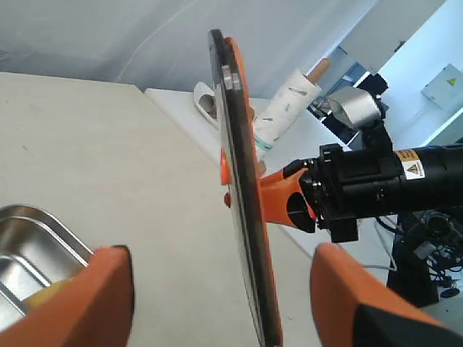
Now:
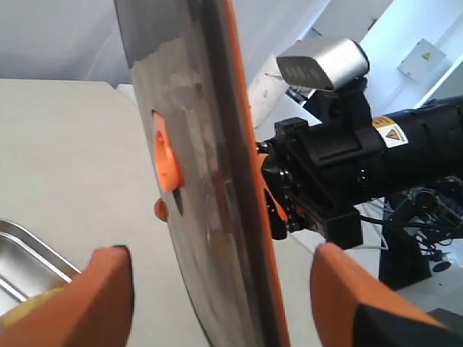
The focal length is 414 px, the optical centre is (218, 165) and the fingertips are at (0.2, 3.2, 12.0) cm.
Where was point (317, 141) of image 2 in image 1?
[346, 164]
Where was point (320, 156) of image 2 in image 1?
[345, 175]
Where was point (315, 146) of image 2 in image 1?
[344, 166]
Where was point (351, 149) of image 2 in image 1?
[371, 172]
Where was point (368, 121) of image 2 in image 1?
[389, 152]
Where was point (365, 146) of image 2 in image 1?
[383, 171]
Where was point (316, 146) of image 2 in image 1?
[344, 167]
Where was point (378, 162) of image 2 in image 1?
[396, 188]
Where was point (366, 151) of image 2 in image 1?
[383, 175]
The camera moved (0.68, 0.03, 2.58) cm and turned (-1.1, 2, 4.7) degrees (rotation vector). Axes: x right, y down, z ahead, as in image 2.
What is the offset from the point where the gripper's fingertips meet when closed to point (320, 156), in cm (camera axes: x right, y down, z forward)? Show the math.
In image 1: (345, 175)
Lens distortion: small
Corrected for the turn = (345, 175) rotated by (1.1, -2, -4.7) degrees = (329, 157)
Disparity in x = 329 − 320 = 9 px, too small to triangulate
Depth by eye ≈ 31.6 cm
Right of the camera = (x − centre x) × depth / focal length = (320 − 218) × 31.6 / 414 = 7.8 cm
Down from the camera = (y − centre y) × depth / focal length = (156 − 165) × 31.6 / 414 = -0.7 cm
Offset = (right, down, depth) − fingertips = (7.8, -0.7, 31.6) − (0.2, 3.2, 12.0) = (7.6, -3.9, 19.6) cm
Is that point where the fingertips would close? no
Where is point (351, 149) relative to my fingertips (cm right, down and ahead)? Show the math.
In image 1: (371, 172)
Lens distortion: small
Corrected for the turn = (371, 172) rotated by (1.1, -2, -4.7) degrees = (355, 152)
Disparity in x = 355 − 351 = 4 px, too small to triangulate
Depth by eye ≈ 31.7 cm
Right of the camera = (x − centre x) × depth / focal length = (351 − 218) × 31.7 / 414 = 10.2 cm
Down from the camera = (y − centre y) × depth / focal length = (149 − 165) × 31.7 / 414 = -1.2 cm
Offset = (right, down, depth) − fingertips = (10.2, -1.2, 31.7) − (0.2, 3.2, 12.0) = (10.0, -4.4, 19.7) cm
Is that point where the fingertips would close? no
